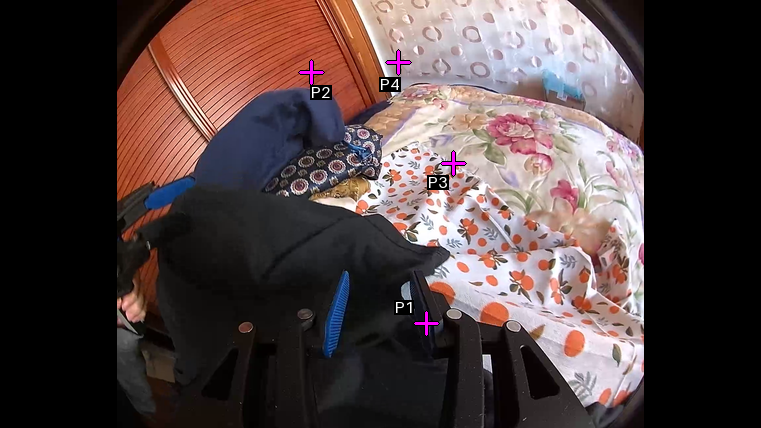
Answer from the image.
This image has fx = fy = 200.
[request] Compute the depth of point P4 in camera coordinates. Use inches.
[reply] about 54 inches
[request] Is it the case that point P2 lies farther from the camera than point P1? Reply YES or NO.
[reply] YES
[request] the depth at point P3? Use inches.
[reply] about 20 inches
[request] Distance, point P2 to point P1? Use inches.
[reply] about 35 inches
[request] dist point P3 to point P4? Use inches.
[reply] about 58 inches
